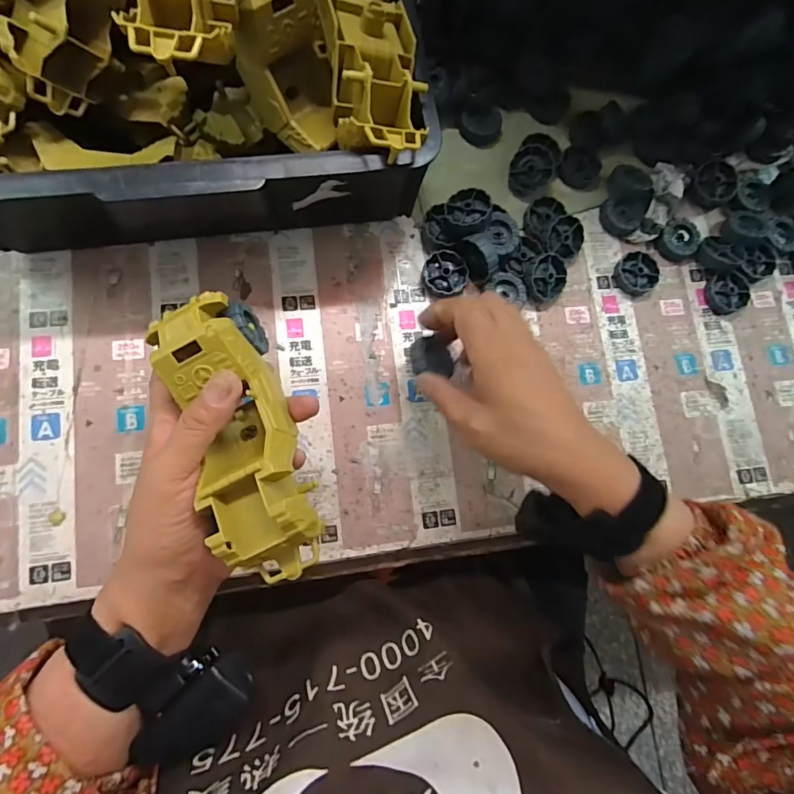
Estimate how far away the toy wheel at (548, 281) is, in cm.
40.4
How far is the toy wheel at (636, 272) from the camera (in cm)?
42.4
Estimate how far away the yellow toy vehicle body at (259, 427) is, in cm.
26.7
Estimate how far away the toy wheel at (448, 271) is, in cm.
39.9
